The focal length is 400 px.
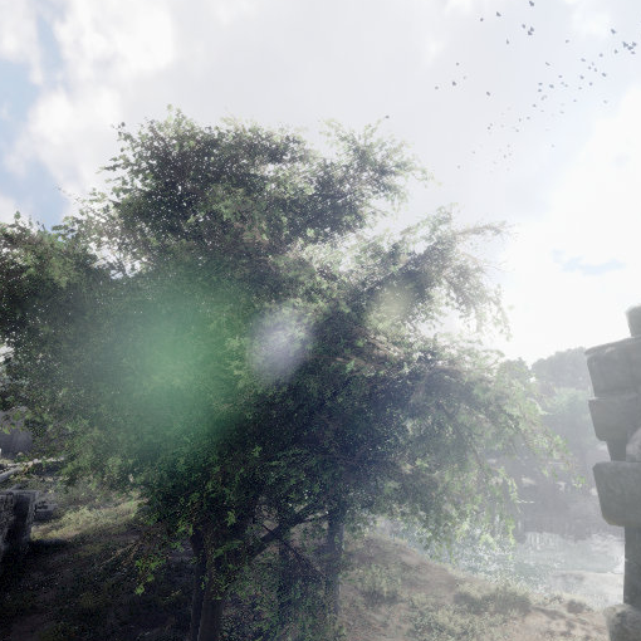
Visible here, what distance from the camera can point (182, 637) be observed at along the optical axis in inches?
362

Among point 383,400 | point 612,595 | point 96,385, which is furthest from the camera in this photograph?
point 612,595

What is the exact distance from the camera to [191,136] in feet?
21.8

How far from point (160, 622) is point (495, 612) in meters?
8.56

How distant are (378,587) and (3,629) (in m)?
9.24

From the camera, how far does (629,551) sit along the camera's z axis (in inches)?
95.6

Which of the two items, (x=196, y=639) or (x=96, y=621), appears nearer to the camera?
(x=196, y=639)

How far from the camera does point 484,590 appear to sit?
11426 millimetres

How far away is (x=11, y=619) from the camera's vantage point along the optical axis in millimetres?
10445

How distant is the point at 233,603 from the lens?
10.3 meters

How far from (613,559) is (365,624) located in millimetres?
32828

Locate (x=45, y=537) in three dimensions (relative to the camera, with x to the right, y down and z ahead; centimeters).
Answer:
(-1019, 809, 1566)

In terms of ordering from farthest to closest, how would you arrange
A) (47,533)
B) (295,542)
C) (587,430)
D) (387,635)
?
(587,430), (47,533), (295,542), (387,635)

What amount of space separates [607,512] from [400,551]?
551 inches

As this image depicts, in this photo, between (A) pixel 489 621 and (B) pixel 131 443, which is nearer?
(B) pixel 131 443

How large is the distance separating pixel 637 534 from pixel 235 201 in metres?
4.53

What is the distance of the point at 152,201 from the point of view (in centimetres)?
571

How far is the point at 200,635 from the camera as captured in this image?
19.4 ft

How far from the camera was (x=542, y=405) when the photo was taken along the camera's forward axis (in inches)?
2147

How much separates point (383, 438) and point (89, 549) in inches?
570

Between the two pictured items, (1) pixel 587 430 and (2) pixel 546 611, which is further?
(1) pixel 587 430

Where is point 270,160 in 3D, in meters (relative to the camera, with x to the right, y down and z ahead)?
(-0.89, -2.97, 7.53)

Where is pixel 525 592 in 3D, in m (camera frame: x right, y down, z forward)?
(5.89, 7.75, 11.08)
